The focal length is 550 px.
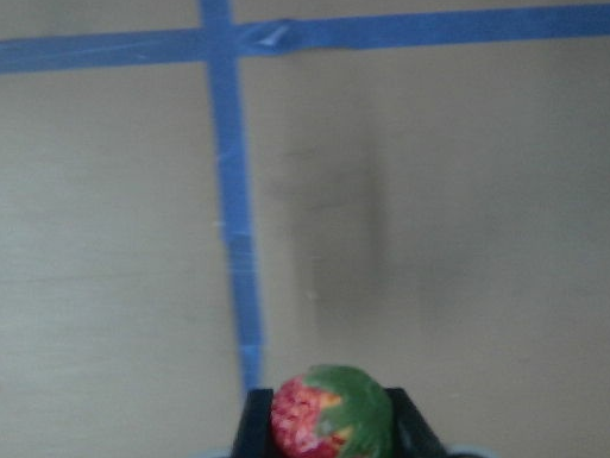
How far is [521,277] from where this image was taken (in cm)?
19.8

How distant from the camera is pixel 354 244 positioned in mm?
190

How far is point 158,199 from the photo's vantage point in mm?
180

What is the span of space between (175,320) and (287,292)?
0.04m

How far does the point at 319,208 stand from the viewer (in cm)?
18.6

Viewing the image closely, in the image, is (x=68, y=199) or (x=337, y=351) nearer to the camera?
(x=68, y=199)

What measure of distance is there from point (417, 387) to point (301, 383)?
0.08 metres

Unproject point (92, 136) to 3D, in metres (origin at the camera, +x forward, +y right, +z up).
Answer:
(0.174, -0.068, 0.030)

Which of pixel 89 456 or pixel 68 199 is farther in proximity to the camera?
pixel 89 456

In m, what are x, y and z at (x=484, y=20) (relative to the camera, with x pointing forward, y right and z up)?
(0.177, 0.057, 0.066)

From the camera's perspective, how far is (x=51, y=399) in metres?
0.19

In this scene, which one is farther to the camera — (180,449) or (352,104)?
(180,449)

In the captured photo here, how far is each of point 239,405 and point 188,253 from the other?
0.06 meters

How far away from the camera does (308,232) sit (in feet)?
0.61

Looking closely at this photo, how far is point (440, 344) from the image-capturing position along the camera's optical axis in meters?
0.20

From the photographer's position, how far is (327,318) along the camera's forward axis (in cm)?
19.5

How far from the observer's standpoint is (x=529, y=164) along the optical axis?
0.19m

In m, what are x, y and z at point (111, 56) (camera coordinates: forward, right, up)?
(0.169, -0.060, 0.054)

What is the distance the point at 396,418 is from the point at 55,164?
5.08 inches

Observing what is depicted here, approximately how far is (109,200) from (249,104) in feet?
0.18
